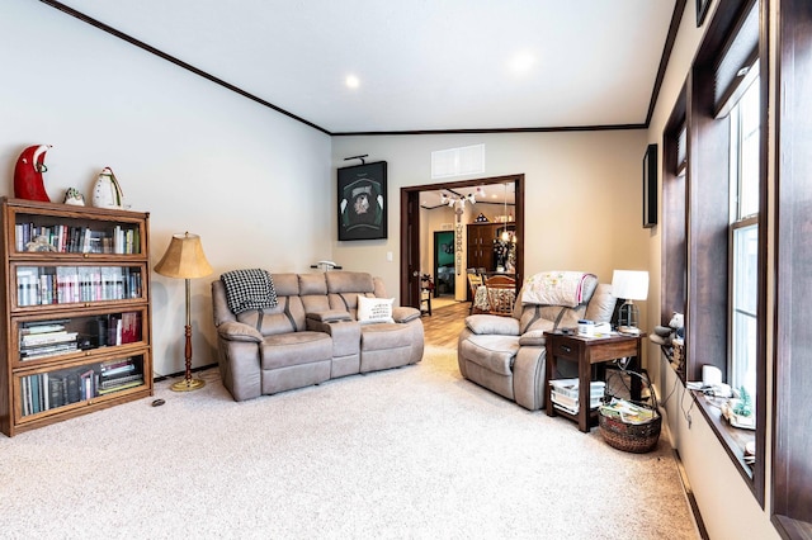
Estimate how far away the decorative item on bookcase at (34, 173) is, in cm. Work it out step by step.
Edge pixels: (34, 144), (32, 201)
Physical span ≈ 37.9 cm
Span in the image = sqrt((34 - 32)^2 + (201 - 144)^2) = 57 px
Focal length ≈ 380 px
Depth = focal length * physical span / span in the image = 380 * 37.9 / 57 = 252.7 cm
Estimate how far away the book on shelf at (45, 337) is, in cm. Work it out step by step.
Edge pixels: (20, 341), (77, 335)
Physical span ≈ 37.9 cm
Span in the image = sqrt((77 - 20)^2 + (341 - 335)^2) = 57 px
Depth = focal length * physical span / span in the image = 380 * 37.9 / 57 = 252.7 cm
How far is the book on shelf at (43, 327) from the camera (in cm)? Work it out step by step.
Edge pixels: (19, 329), (65, 325)
Physical span ≈ 31.0 cm
Span in the image = sqrt((65 - 19)^2 + (329 - 325)^2) = 46 px
Depth = focal length * physical span / span in the image = 380 * 31.0 / 46 = 256.1 cm
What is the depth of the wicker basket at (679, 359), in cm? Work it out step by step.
Edge pixels: (679, 340), (680, 379)
Physical span ≈ 20.7 cm
Span in the image = sqrt((680 - 679)^2 + (379 - 340)^2) = 39 px
Depth = focal length * physical span / span in the image = 380 * 20.7 / 39 = 201.7 cm
